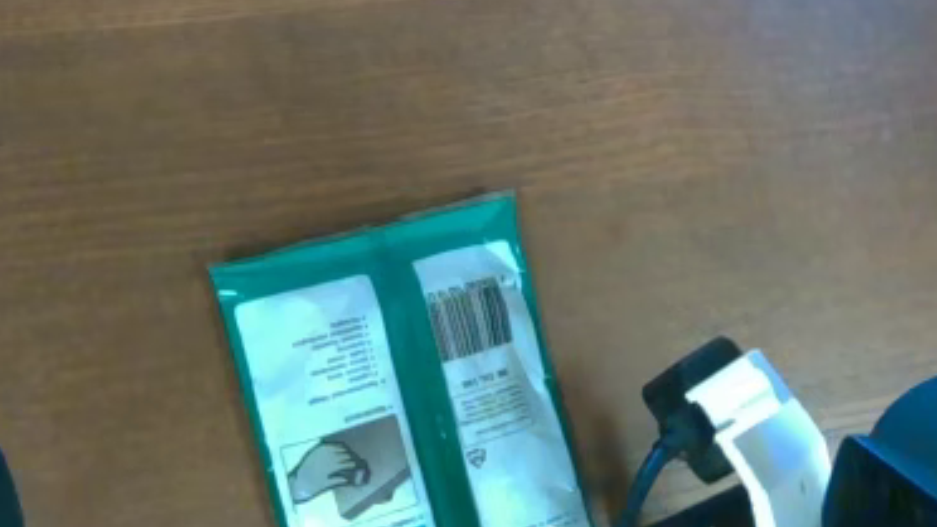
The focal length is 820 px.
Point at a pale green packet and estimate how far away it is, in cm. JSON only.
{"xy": [406, 412], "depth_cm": 35.5}
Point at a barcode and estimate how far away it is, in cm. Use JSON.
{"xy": [467, 308], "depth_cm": 37.1}
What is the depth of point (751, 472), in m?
0.273
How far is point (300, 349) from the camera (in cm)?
35.2
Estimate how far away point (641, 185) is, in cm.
41.3
